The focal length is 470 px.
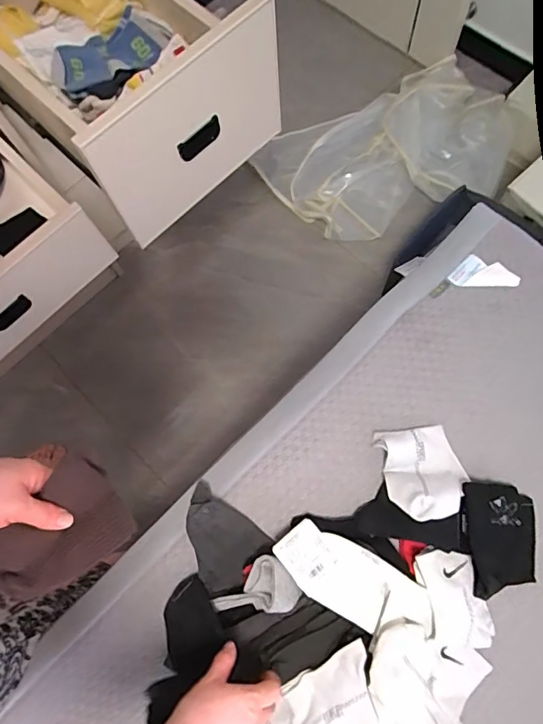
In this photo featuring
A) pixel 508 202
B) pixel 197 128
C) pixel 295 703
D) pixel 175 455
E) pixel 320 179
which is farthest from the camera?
pixel 320 179

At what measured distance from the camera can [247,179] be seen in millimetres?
1359

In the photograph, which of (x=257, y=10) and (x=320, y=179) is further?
(x=320, y=179)

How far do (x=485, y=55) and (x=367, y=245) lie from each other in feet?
2.302

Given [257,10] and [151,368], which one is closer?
[257,10]

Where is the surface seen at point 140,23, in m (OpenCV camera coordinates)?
(-0.181, -0.468, 0.645)

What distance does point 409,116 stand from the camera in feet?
4.388

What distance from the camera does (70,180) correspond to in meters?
1.026

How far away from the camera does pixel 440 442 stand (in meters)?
0.664

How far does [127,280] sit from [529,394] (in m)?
1.043

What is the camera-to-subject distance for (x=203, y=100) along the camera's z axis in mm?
610

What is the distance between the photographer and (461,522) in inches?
24.03

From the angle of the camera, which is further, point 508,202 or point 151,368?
point 151,368

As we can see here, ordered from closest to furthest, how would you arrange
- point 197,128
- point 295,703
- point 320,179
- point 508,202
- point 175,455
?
point 295,703 < point 197,128 < point 508,202 < point 175,455 < point 320,179

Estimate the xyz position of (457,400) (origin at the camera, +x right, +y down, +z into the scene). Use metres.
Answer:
(0.273, 0.056, 0.683)

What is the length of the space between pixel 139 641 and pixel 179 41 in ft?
2.612

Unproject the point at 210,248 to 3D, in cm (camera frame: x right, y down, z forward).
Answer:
(-17.7, -32.7, 134.7)

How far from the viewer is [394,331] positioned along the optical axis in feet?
2.344

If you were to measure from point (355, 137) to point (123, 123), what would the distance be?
971mm

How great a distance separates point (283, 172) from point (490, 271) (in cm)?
82.6

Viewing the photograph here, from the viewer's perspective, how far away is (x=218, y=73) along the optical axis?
0.596 metres

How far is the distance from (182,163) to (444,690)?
2.541ft

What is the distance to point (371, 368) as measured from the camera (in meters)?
0.699
